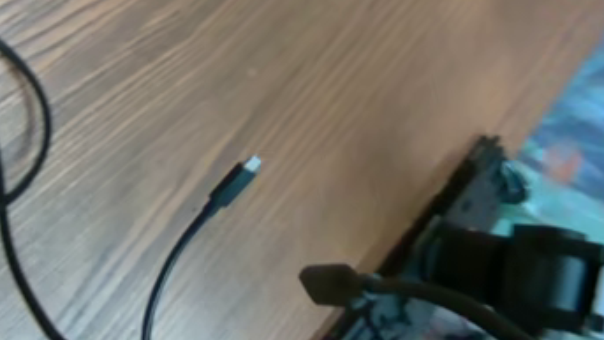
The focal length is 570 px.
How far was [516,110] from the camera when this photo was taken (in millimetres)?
685

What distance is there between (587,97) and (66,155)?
0.965 m

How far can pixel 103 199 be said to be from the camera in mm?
350

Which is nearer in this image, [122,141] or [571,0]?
[122,141]

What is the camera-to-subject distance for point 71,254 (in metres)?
0.337

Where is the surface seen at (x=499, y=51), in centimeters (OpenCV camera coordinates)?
(20.3, -12.3, 65.1)

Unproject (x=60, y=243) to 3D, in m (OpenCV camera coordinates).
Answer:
(-0.148, 0.045, 0.332)

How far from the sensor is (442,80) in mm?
587

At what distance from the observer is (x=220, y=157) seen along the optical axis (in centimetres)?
41.3

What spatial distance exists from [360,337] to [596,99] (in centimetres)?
75.3

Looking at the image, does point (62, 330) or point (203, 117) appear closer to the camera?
point (62, 330)

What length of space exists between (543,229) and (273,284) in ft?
0.682

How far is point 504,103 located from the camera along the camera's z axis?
666mm

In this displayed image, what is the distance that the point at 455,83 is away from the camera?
1.973ft

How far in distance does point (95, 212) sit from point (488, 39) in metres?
0.458

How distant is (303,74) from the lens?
18.15 inches

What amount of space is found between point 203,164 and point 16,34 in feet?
0.496

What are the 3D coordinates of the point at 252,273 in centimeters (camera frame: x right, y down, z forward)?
(-3.9, 8.1, 44.1)

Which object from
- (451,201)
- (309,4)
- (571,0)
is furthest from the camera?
(571,0)

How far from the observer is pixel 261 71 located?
431 mm

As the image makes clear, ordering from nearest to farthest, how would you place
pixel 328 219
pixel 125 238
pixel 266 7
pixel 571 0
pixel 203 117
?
pixel 125 238, pixel 203 117, pixel 266 7, pixel 328 219, pixel 571 0

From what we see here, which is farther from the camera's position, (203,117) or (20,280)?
(203,117)

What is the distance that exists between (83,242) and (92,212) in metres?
0.020
